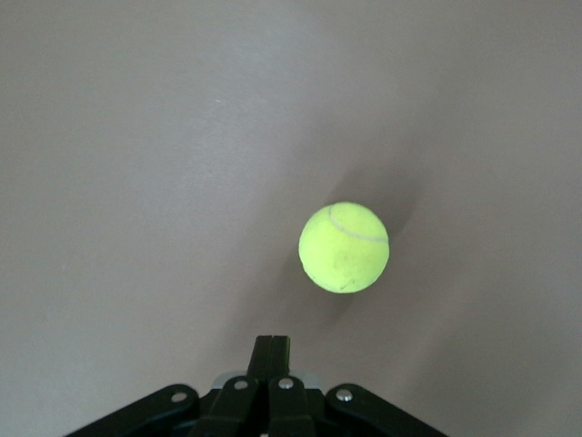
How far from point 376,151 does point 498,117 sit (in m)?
0.10

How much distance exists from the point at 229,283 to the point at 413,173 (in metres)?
0.17

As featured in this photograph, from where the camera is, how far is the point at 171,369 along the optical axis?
291 millimetres

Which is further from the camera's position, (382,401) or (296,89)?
(296,89)

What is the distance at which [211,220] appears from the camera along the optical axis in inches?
10.89

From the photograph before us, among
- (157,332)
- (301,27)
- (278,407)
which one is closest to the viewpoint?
(278,407)

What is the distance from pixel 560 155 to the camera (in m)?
0.28

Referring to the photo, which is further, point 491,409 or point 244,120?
point 491,409

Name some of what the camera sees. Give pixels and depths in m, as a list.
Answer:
- tennis ball [343,248]: 0.224 m

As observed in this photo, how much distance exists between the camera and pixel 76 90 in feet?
0.85

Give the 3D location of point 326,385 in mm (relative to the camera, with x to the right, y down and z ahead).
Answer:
(27, 138, 297)

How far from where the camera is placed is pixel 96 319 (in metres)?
0.28

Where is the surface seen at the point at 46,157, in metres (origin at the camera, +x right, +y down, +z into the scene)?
(-0.188, -0.049, 0.266)

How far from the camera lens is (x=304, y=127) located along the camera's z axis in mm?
270

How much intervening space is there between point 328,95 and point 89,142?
0.18 meters

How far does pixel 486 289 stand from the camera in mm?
291

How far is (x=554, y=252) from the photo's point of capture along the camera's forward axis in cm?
28.8

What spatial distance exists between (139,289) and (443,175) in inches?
10.18
